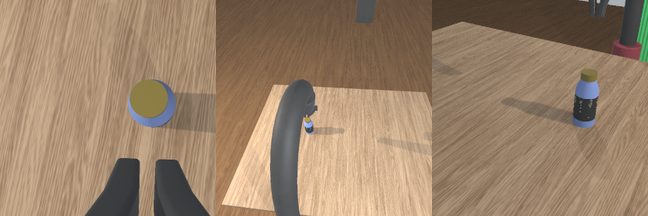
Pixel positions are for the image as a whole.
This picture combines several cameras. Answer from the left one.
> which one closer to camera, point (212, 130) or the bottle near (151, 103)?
The bottle near (151, 103)
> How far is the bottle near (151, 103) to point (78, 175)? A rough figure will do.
0.17 m
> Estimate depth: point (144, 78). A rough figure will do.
0.29 m
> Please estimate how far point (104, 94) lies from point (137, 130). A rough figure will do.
0.06 m
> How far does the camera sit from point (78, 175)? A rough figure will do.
0.30 m
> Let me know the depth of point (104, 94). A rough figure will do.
0.30 m
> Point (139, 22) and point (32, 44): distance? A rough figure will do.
0.15 m
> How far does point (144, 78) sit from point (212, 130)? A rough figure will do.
0.11 m
